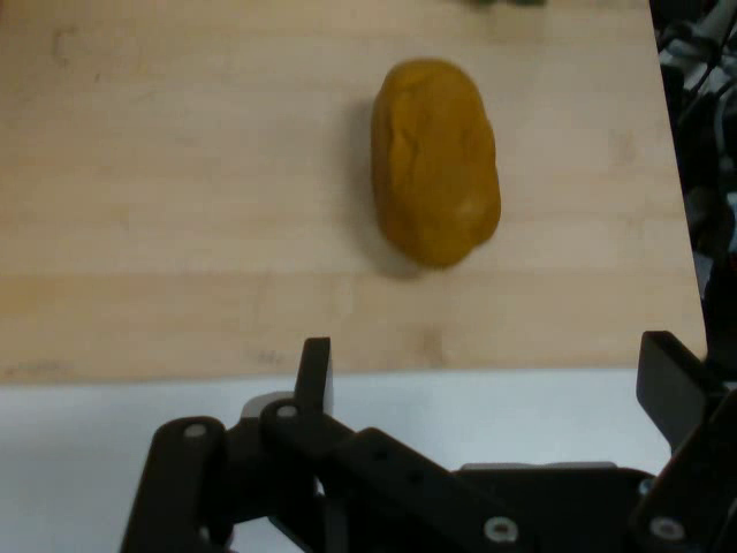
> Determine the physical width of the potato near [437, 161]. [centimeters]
5.2 centimeters
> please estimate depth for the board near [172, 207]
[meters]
0.314 meters
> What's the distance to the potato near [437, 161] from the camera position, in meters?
0.276 meters
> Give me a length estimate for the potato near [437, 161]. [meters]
0.088 meters
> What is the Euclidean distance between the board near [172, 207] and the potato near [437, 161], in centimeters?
12.2 centimeters
